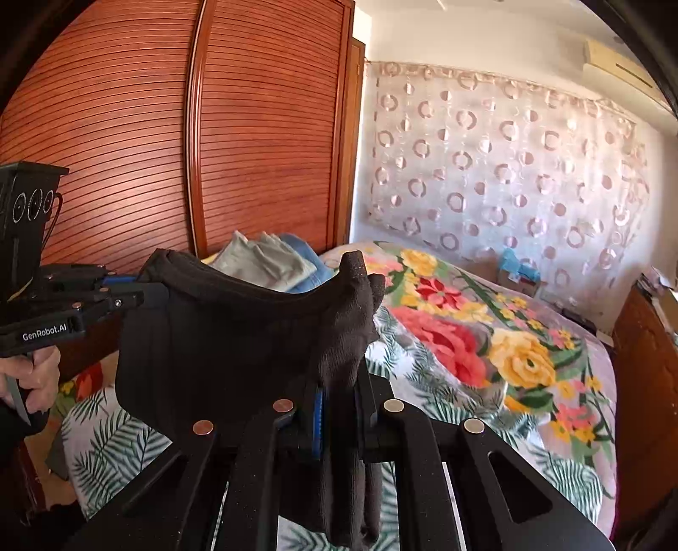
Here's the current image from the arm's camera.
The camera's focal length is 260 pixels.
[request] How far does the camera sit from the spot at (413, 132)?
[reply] 164.4cm.
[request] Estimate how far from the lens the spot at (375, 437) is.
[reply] Around 6.7cm.
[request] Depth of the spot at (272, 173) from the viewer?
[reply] It's roughly 87.9cm from the lens.
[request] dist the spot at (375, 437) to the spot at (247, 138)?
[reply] Estimated: 90.8cm.
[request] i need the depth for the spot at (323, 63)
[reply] 80.3cm from the camera.
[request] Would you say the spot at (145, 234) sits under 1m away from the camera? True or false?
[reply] True
